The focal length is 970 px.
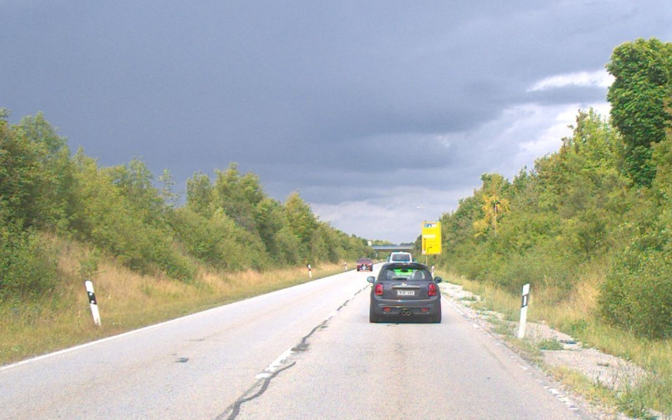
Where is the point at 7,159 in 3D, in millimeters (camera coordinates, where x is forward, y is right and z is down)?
(27559, -8960, -1292)

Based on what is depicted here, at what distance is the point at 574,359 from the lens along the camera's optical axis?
50.7 feet

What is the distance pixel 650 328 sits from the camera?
1915cm

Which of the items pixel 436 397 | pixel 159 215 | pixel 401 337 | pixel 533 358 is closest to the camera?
pixel 436 397

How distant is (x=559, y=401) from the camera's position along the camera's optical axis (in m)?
10.2

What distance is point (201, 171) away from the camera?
2568 inches

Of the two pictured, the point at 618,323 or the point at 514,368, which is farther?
the point at 618,323

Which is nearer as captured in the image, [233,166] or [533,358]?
[533,358]

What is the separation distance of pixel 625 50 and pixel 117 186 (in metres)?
24.9

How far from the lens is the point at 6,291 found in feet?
80.4

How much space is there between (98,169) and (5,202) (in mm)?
14858

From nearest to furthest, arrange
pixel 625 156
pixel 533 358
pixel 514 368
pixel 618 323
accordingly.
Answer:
pixel 514 368 → pixel 533 358 → pixel 618 323 → pixel 625 156

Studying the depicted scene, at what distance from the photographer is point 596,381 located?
12.3 meters

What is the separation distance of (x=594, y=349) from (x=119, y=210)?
27.3m

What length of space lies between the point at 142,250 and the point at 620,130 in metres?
20.3

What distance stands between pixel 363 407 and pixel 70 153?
29.1 metres

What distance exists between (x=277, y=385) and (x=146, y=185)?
38.0 m

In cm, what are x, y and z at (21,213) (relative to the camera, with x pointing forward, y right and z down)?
(2780, -869, 12)

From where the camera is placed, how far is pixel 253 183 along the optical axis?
78.9 m

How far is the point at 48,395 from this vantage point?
1099 cm

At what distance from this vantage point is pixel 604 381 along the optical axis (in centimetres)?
1181

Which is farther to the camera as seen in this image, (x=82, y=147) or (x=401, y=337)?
(x=82, y=147)

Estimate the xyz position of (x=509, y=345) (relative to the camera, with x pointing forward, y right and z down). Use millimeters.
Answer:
(17195, 3114, 2312)
